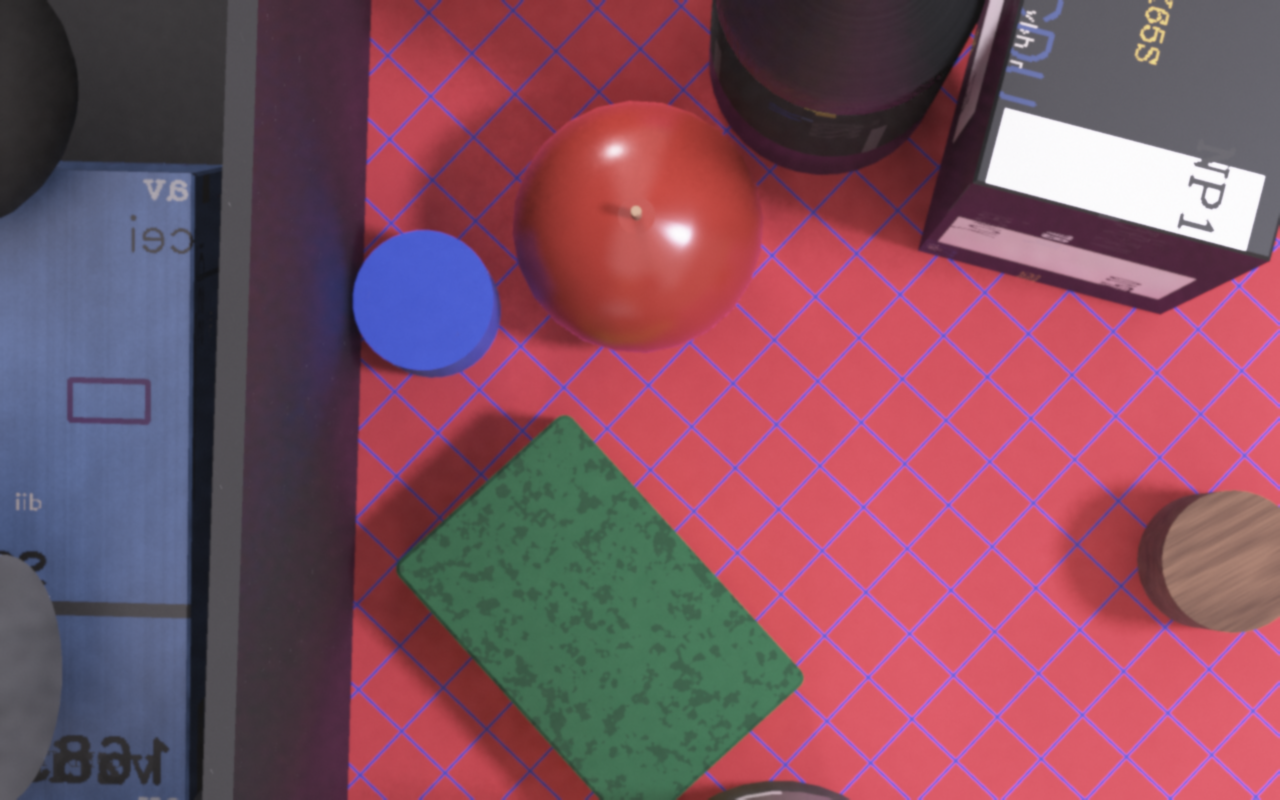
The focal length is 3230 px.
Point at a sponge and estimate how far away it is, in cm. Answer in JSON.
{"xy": [599, 620], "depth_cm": 80.1}
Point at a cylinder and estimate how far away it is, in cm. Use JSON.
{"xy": [427, 304], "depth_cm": 80.2}
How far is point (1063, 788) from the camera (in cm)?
83.0
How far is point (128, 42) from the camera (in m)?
0.84
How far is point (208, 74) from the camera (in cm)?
83.8
